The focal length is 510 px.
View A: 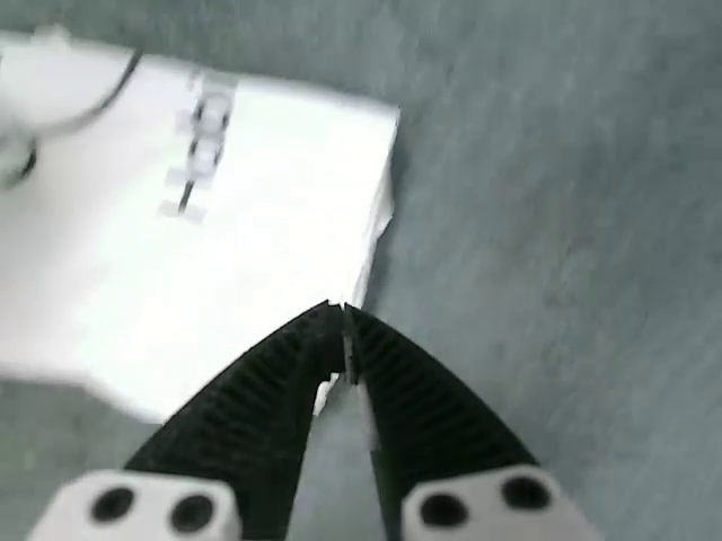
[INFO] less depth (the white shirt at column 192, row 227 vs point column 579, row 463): The white shirt at column 192, row 227.
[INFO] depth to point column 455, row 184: 0.236 m.
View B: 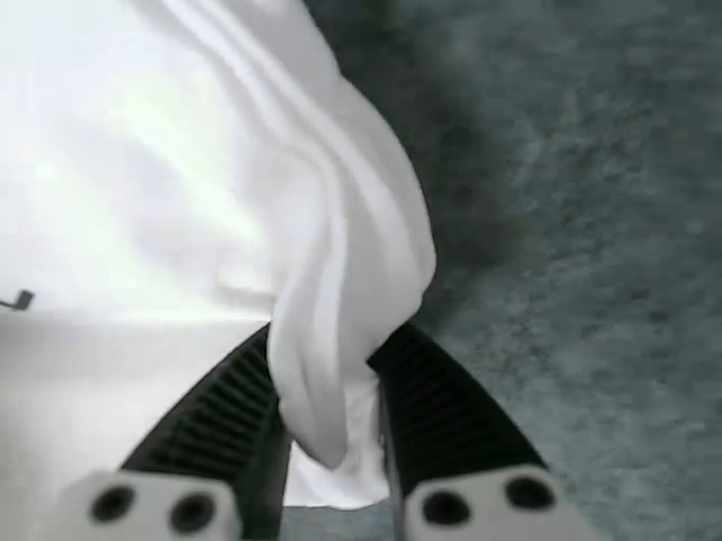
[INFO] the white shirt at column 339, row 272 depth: 0.100 m.
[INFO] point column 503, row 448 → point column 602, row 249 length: 0.045 m.
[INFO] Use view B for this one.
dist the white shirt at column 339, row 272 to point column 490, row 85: 0.043 m.
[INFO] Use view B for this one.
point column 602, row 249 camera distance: 0.103 m.
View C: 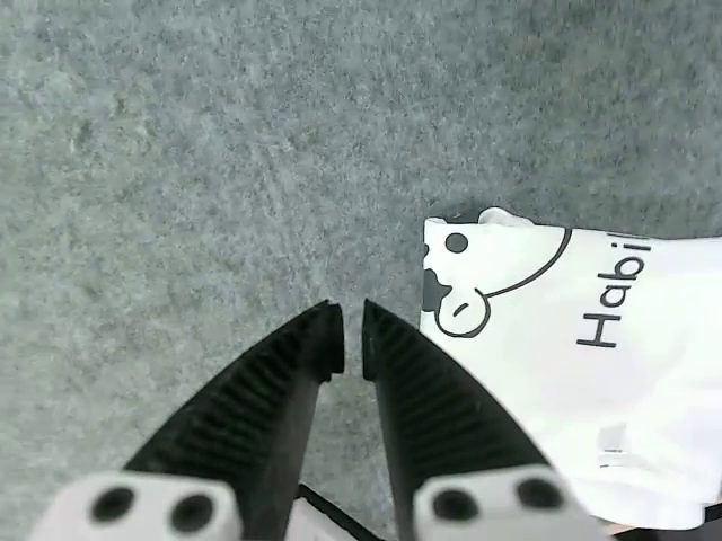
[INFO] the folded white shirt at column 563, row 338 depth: 0.248 m.
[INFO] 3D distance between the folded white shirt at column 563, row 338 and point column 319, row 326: 0.163 m.
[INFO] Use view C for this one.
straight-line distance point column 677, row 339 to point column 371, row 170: 0.169 m.
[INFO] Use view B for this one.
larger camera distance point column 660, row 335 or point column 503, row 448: Point column 660, row 335.
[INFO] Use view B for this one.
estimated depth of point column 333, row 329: 0.104 m.
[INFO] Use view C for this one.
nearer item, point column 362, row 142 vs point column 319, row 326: Point column 319, row 326.
